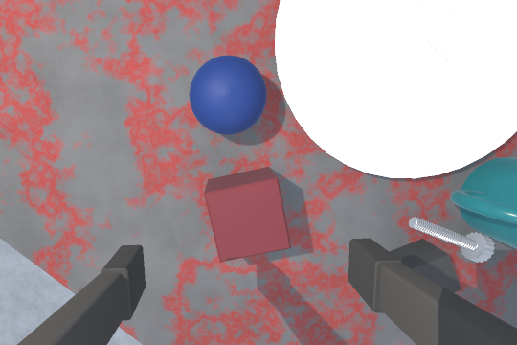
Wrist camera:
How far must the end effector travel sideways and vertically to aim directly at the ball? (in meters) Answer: The offset is 0.006 m to the left and 0.077 m up.
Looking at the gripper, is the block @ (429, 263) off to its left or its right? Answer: Going by the photo, right.
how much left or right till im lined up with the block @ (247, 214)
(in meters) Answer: That's 0.008 m to the right.
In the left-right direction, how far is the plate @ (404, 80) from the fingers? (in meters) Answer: 0.136 m to the right or so.
